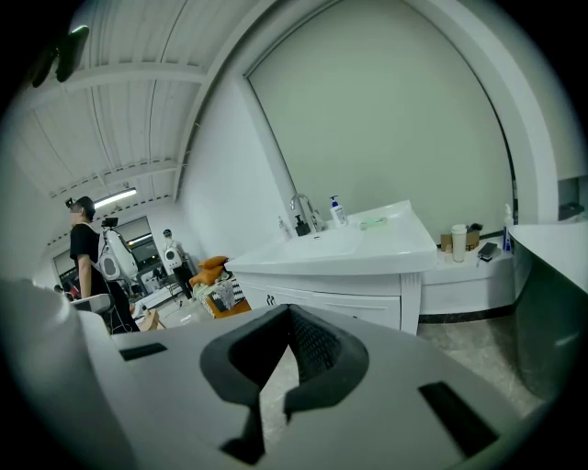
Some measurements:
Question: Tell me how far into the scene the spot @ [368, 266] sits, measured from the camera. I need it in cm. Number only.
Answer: 28.6

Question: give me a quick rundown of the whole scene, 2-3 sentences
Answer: Wide fisheye view of a white-walled indoor space, with a white sink on a vanity in the middle and a pump bottle and a few small items on or beside it. On the left there's a person in dark clothes with white equipment next to them, and more clutter further back, including something orange. The gripper's pale body and black jaw parts fill the bottom of the frame.

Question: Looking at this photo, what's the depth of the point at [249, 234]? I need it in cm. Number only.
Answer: 148.8

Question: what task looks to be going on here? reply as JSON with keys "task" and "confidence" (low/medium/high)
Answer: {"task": "working near a bathroom-style sink, exact task unclear as the gripper holds nothing visible", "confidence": "low"}

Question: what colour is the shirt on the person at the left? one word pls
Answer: Black

